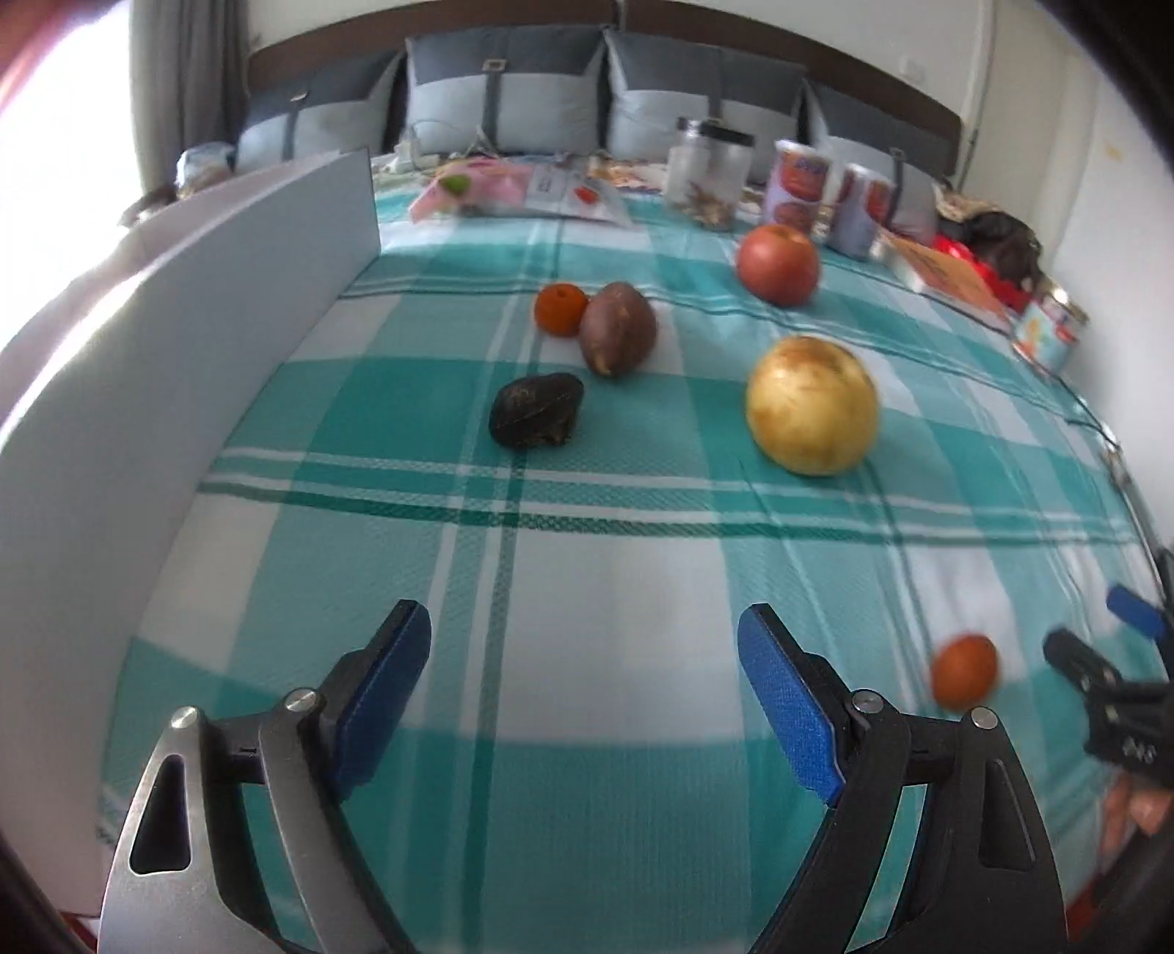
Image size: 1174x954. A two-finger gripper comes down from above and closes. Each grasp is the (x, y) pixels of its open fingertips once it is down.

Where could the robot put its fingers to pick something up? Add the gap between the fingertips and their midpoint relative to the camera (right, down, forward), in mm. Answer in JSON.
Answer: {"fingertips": [[730, 375], [884, 467]], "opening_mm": 84, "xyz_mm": [102, -30, 186]}

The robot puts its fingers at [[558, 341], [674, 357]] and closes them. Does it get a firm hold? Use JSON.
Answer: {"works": true}

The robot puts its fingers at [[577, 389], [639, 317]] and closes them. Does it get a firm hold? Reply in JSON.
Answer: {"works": true}

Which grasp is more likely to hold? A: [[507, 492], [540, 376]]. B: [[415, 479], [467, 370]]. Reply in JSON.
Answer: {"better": "A", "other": "misses"}

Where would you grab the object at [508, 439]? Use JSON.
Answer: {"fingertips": [[454, 433], [619, 435]]}

